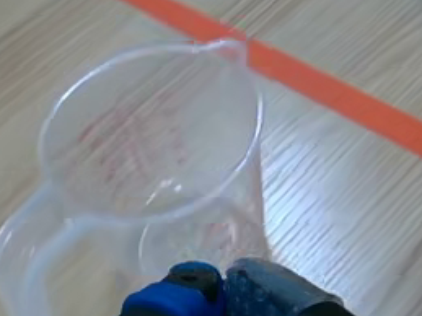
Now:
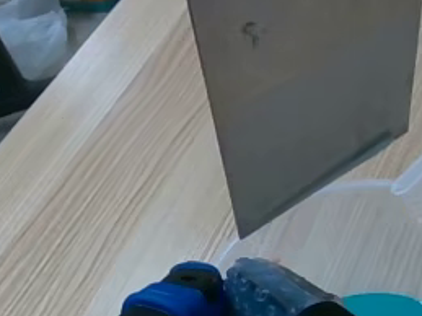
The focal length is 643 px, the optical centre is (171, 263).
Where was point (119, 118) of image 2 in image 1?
out of view
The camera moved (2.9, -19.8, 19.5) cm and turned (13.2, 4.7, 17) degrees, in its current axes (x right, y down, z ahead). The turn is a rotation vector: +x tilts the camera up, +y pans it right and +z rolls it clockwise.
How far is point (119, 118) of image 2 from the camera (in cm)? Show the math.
In image 1: out of view, so can't triangulate
Depth ~ 42.6 cm
